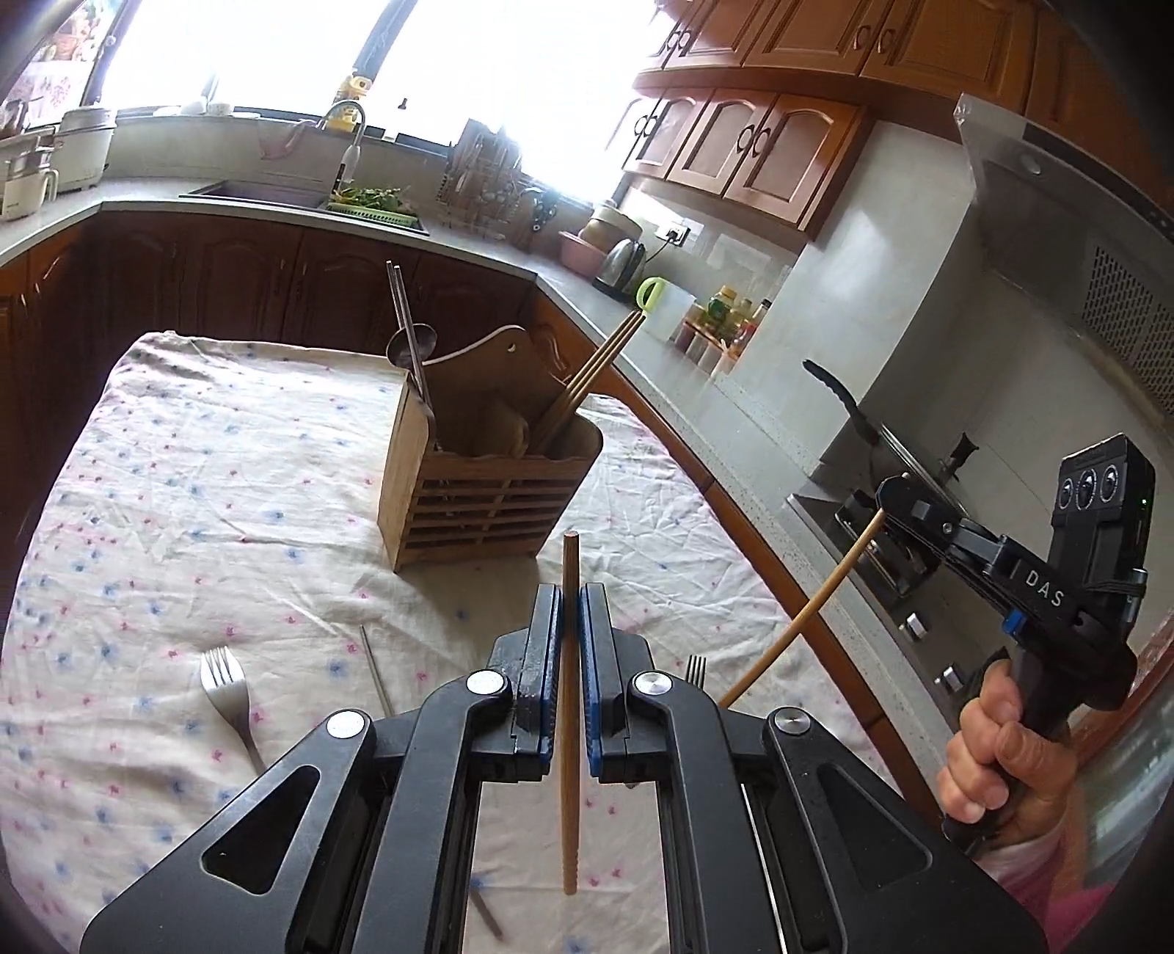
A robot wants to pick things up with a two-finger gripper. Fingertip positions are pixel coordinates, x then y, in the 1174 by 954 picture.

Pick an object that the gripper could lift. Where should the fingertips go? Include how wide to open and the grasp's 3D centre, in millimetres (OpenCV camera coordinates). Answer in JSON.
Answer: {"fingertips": [[198, 711], [266, 685]], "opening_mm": 51, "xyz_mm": [-196, 128, 190]}

